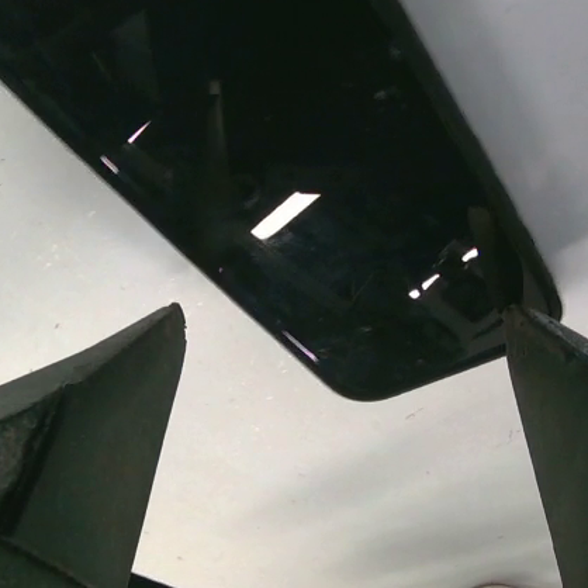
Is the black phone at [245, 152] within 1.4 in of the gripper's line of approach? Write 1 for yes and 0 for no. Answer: 0
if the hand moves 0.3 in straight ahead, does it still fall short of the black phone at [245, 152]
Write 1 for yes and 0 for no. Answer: 1
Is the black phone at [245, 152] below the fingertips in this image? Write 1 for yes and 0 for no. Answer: 0
